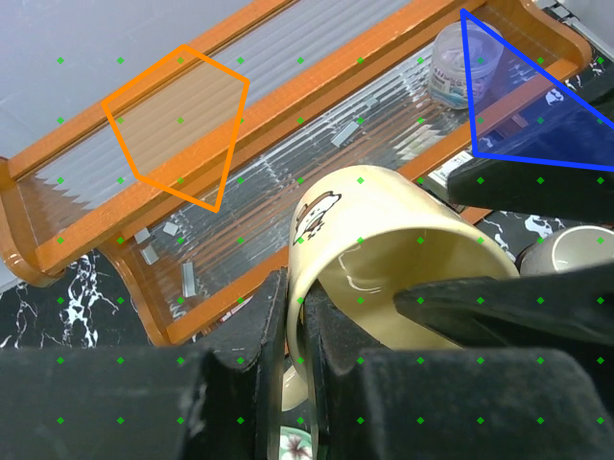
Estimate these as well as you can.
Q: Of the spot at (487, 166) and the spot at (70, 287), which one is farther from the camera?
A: It's the spot at (70, 287).
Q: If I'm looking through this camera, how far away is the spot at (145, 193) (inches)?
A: About 9.4 in.
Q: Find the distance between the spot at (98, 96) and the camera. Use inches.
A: It's roughly 16.8 in from the lens.
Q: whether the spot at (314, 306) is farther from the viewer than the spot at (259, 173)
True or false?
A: false
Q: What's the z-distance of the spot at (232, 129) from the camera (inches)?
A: It's 9.6 in away.
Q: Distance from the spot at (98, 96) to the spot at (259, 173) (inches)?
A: Somewhere around 9.1 in.
